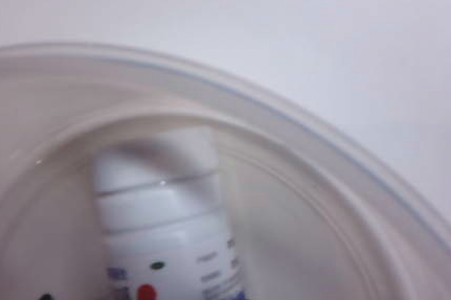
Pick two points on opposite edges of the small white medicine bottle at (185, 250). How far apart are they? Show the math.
Physical size ≈ 2.9 cm
Opposite edges: (108, 263), (234, 243)
Size in pixels = √((234 − 108)² + (263 − 243)²) = 128 px
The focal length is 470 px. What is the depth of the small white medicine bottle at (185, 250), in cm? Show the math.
Depth = focal length × physical size / size in pixels = 470 × 2.9 / 128 = 10.6 cm
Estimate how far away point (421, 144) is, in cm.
12.6
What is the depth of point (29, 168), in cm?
15.2
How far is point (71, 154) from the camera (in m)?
0.149
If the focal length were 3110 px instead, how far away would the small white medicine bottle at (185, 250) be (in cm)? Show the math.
Depth = focal length × physical size / size in pixels = 3110 × 2.9 / 128 = 70.5 cm
